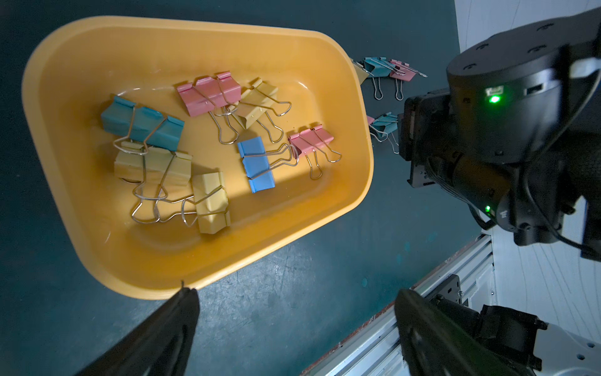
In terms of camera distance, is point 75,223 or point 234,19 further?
point 234,19

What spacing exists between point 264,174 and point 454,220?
446mm

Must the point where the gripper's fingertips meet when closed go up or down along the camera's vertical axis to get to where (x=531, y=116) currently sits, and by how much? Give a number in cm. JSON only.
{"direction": "up", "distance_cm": 8.0}

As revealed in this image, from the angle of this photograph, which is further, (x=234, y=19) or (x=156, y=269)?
(x=234, y=19)

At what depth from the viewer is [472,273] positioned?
0.473m

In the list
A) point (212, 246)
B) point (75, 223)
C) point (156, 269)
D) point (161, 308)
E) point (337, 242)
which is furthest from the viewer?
point (337, 242)

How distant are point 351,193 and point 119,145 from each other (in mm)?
211

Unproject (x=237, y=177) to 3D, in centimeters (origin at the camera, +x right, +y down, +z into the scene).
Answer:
(-6.2, -0.5, 21.4)

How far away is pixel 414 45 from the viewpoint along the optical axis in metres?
0.381

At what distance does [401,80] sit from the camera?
360mm

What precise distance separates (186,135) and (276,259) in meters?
0.151

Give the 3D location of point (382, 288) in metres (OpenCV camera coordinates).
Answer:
(0.133, 0.155, 0.328)

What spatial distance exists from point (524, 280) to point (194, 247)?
71.2 cm

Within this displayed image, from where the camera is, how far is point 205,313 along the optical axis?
20.0cm

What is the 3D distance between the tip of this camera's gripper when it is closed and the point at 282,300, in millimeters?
165

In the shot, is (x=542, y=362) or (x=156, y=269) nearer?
(x=156, y=269)

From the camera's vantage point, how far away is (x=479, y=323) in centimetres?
32.0

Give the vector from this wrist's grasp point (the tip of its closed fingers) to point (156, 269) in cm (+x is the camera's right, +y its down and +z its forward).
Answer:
(-10.0, 0.7, 5.4)

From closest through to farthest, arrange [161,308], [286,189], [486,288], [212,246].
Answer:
[161,308] → [212,246] → [286,189] → [486,288]

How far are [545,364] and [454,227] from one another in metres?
0.228

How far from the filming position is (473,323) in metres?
0.326

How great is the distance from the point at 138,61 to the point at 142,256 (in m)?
0.135

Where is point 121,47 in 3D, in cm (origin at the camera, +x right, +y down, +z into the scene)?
(-11.4, -8.1, 13.5)

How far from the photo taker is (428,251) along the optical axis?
0.396 m

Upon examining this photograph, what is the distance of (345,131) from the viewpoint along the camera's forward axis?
240mm

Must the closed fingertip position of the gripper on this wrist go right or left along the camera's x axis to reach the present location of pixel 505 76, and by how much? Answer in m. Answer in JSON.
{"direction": "right", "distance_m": 0.099}

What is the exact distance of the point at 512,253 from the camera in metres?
0.498
